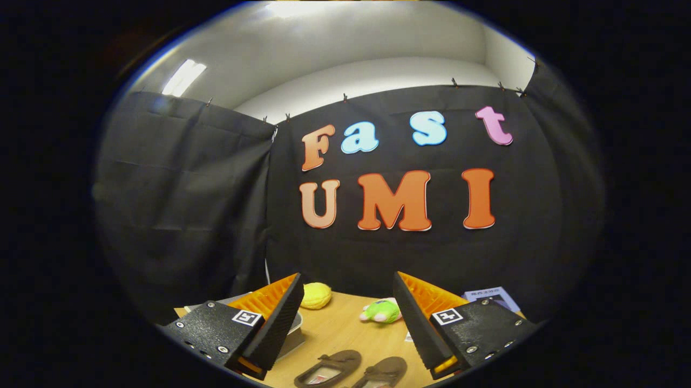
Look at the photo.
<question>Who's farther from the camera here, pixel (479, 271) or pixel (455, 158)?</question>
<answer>Pixel (455, 158)</answer>
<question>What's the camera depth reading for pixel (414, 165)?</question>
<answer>803 millimetres</answer>
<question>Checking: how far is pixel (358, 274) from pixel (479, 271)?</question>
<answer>605 millimetres</answer>
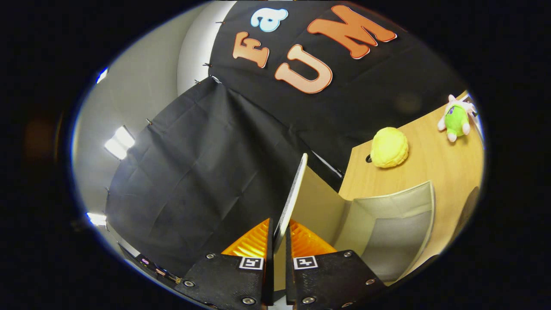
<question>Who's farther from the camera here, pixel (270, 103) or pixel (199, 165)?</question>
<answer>Pixel (270, 103)</answer>
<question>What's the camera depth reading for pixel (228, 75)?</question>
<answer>895 millimetres</answer>
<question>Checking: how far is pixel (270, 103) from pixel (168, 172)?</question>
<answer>909 millimetres</answer>
